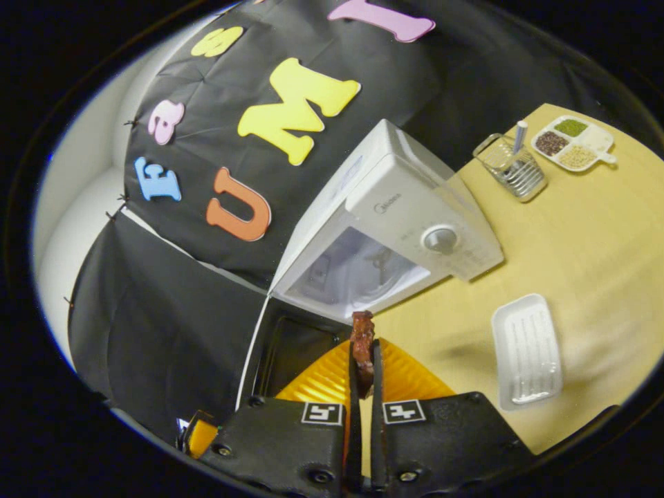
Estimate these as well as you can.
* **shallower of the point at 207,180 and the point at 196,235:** The point at 207,180.
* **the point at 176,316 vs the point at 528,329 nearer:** The point at 528,329.
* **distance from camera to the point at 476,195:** 0.416 meters.
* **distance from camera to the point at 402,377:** 0.085 meters.
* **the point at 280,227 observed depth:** 0.870 meters.
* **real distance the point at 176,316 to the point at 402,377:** 1.123 meters.
